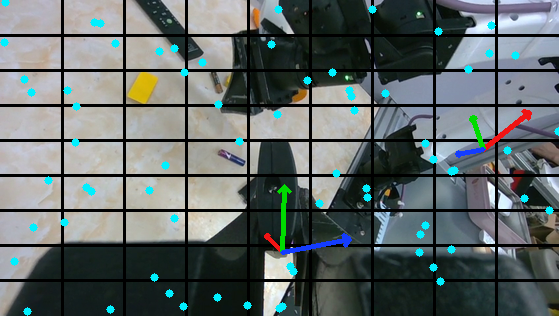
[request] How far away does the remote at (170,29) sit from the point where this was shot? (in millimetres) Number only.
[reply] 481
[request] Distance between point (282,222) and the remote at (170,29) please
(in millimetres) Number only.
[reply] 498
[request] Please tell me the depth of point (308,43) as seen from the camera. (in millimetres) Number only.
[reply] 273
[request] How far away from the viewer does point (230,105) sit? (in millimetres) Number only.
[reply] 404
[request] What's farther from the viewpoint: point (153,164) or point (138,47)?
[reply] point (138,47)
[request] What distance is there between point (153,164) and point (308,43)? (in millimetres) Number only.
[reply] 259
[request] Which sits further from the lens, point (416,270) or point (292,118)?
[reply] point (292,118)
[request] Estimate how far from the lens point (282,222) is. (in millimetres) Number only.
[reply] 91
